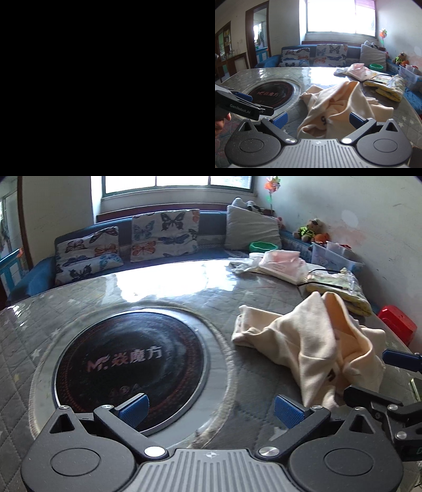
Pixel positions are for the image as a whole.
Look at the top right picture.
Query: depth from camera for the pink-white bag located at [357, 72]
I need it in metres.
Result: Around 0.44 metres.
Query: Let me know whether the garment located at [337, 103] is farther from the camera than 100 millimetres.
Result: Yes.
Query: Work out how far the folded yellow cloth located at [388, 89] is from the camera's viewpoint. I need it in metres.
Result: Around 0.30 metres.
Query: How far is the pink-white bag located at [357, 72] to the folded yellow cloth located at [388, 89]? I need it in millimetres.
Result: Around 183 millimetres.
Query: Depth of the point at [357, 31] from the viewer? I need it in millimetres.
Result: Around 2285 millimetres.
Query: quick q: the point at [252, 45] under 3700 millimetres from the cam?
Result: Yes.
